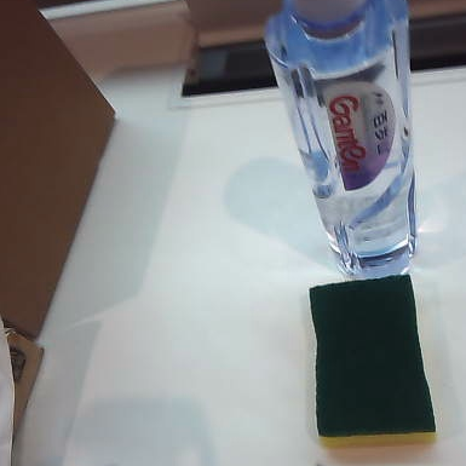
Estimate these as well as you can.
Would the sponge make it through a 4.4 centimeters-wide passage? Nope.
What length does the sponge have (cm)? It comes to about 10.3 centimeters.
